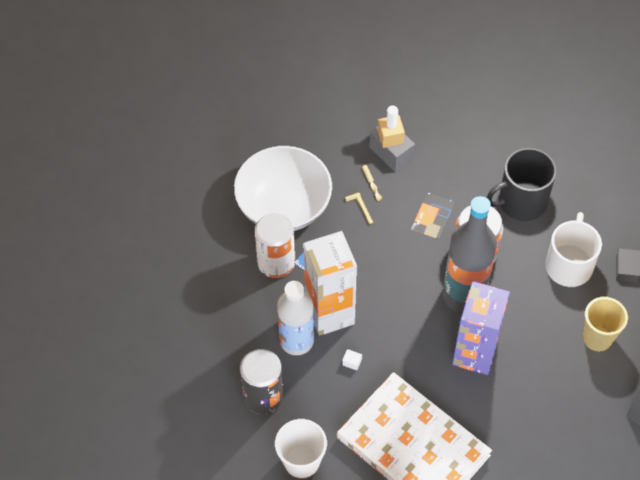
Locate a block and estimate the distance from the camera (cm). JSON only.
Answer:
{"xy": [352, 359], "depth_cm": 230.2}

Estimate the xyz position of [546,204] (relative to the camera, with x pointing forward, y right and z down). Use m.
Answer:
(2.445, 0.410, -0.064)

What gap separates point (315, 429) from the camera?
2183mm

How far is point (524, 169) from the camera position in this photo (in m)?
2.471

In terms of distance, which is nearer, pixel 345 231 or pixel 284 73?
pixel 345 231

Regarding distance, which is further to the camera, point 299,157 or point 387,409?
point 299,157

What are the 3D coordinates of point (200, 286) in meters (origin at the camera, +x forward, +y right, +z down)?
(2.396, -0.212, 0.083)

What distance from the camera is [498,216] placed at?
2.342 m

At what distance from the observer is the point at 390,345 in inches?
91.96

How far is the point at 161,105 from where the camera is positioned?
2.595 meters

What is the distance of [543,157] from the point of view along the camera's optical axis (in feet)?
7.938

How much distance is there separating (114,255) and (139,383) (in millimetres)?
259

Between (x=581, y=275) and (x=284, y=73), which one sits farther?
(x=284, y=73)

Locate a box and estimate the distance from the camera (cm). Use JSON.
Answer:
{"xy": [330, 282], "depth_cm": 219.2}

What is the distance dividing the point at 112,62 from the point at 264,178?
16.31 inches

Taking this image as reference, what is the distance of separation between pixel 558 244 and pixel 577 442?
0.372m

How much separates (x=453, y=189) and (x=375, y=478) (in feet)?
1.907

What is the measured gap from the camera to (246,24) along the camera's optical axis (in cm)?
269.4

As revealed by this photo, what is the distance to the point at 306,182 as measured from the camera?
8.171 feet
